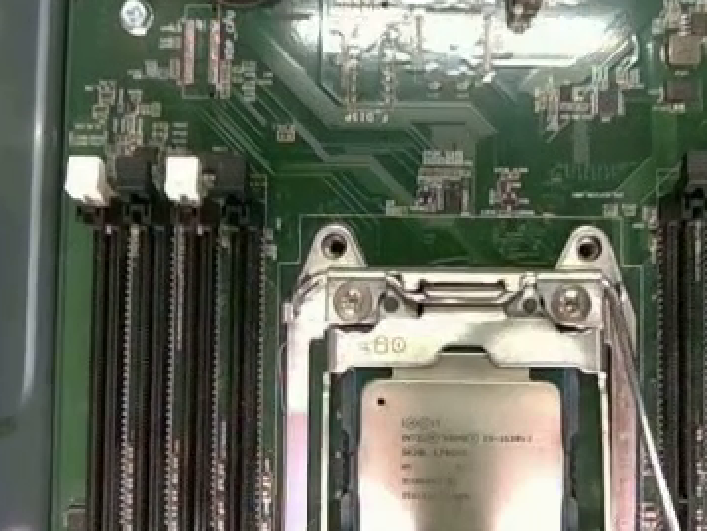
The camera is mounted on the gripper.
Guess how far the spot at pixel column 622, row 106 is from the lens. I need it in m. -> 0.170m.
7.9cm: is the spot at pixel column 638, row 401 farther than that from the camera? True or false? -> True.
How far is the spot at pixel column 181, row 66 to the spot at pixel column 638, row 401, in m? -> 0.125m.
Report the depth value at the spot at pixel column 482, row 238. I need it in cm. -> 17.1cm.
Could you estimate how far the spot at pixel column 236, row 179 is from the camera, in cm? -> 15.9cm.
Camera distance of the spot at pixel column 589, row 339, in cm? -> 16.1cm.
